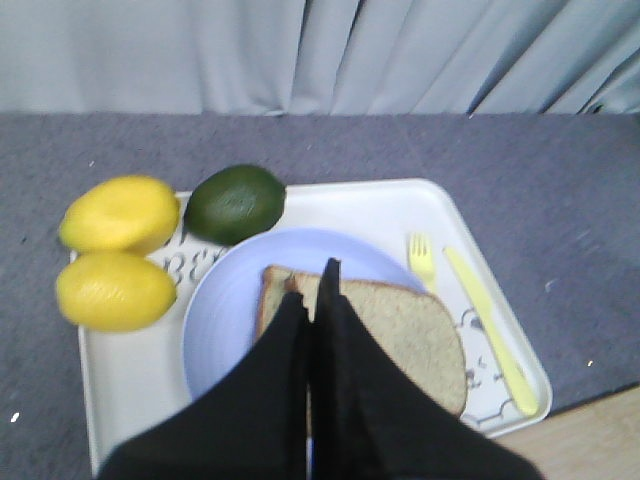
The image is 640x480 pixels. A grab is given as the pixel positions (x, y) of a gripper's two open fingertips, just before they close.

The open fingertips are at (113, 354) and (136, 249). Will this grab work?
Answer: Yes

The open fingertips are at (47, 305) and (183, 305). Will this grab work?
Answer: Yes

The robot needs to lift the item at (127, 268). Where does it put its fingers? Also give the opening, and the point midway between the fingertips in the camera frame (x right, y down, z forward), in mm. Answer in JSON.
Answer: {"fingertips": [[51, 285], [179, 310]], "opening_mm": 86, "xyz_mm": [-142, 56, 346]}

